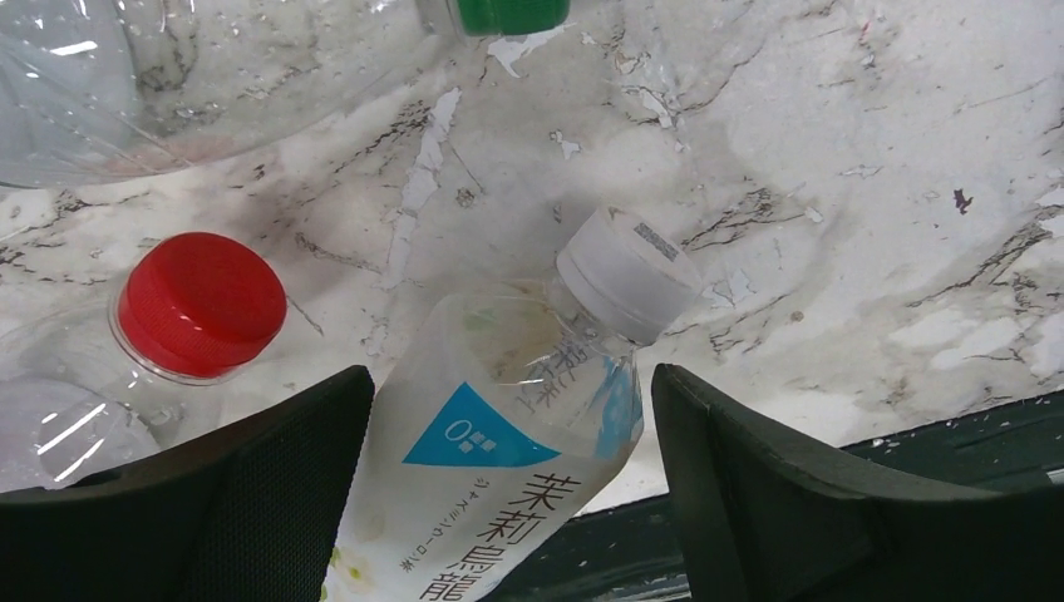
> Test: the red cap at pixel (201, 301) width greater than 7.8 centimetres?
no
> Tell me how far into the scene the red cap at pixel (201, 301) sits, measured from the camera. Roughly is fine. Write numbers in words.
twelve centimetres
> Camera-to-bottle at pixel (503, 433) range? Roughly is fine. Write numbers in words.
twelve centimetres
